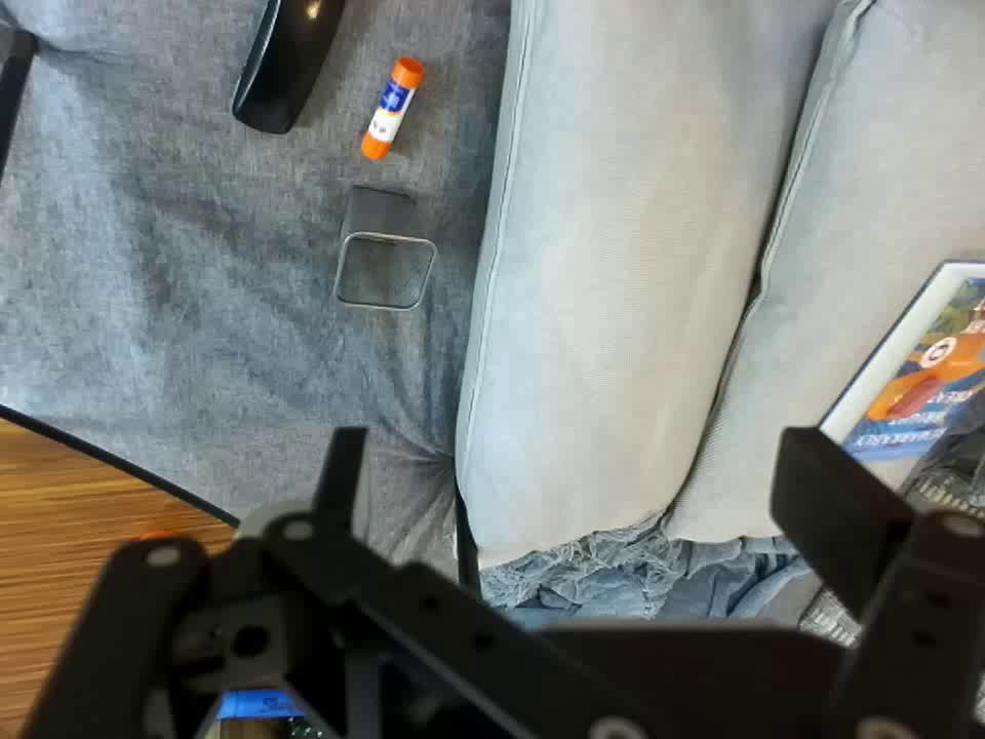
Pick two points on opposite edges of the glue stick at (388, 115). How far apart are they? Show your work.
Real size: about 10.9 cm
Endpoints: (370, 158), (414, 58)
Size in pixels = sqrt((414 - 370)^2 + (158 - 58)^2) = 109 px
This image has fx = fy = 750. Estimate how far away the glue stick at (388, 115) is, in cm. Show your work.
Depth = focal length * real size / size in pixels = 750 * 10.9 / 109 = 75.0 cm
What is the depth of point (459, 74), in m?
0.750
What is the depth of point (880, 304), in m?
0.717
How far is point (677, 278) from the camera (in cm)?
72.9
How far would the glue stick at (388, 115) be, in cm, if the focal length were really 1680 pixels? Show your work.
Depth = focal length * real size / size in pixels = 1680 * 10.9 / 109 = 168.0 cm
